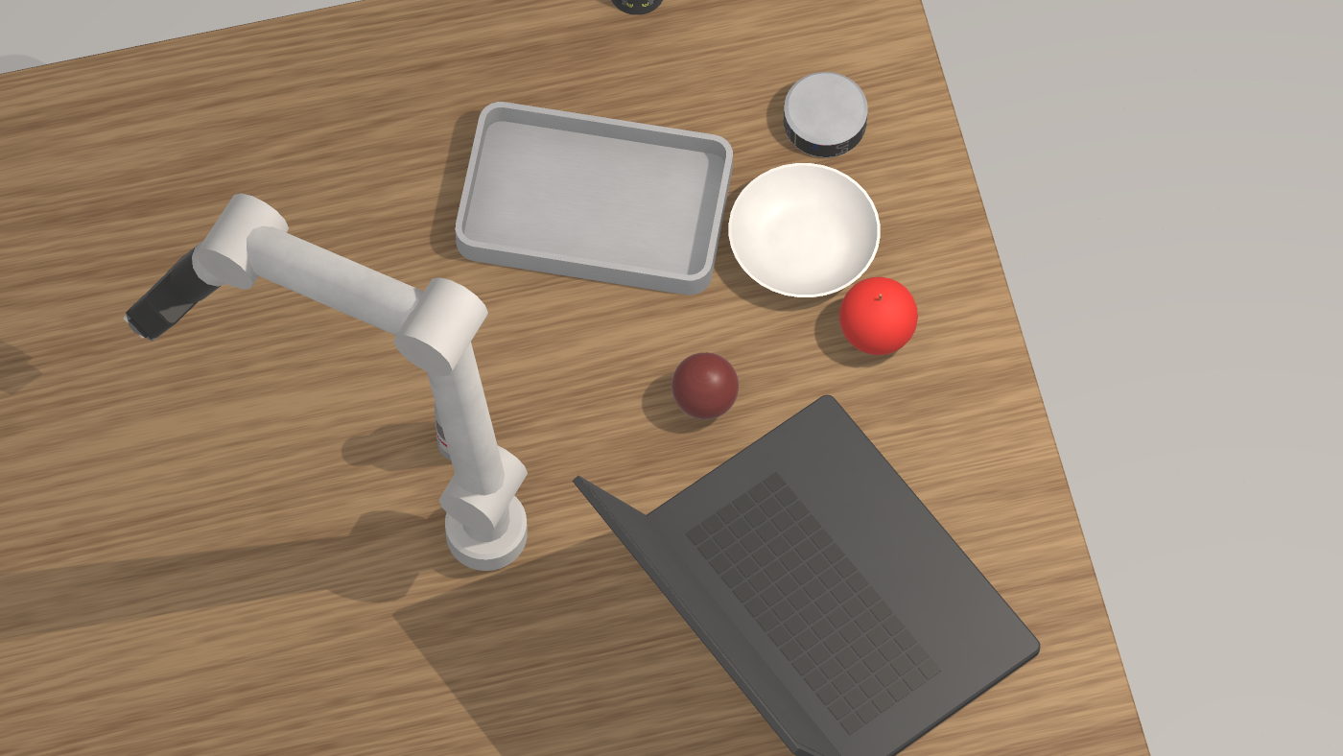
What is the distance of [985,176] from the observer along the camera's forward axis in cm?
595.8

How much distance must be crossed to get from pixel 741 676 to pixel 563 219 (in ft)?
2.099

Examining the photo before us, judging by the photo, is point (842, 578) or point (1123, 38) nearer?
point (842, 578)

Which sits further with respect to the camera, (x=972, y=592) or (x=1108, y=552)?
(x=1108, y=552)

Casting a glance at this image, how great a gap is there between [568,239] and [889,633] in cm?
53.6

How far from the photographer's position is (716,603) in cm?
464.2

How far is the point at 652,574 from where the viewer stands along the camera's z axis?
446.1 cm

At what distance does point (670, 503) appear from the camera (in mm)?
4705

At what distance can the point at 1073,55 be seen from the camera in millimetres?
6034

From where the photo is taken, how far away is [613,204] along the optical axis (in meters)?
4.859

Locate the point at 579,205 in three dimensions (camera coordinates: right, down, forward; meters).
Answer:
(-0.093, -0.174, 4.859)

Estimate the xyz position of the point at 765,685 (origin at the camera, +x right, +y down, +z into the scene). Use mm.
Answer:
(88, 288, 4502)

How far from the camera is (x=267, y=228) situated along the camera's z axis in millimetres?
4425

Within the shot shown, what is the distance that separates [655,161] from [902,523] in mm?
473

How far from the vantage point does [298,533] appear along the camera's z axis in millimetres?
4701

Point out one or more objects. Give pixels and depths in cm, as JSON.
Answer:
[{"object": "can", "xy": [825, 114], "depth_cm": 487.0}, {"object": "tray", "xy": [594, 198], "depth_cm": 486.2}]

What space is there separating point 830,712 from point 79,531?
758mm

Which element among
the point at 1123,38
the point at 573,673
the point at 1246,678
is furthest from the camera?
the point at 1123,38
